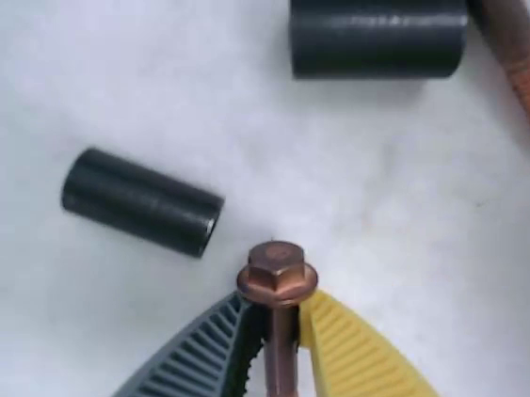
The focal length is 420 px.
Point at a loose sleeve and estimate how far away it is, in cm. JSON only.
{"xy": [141, 200], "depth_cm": 10.0}
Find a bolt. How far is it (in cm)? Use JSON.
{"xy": [277, 275], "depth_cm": 10.4}
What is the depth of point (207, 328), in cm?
10.4
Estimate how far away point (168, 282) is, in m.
0.12
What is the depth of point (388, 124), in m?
0.10
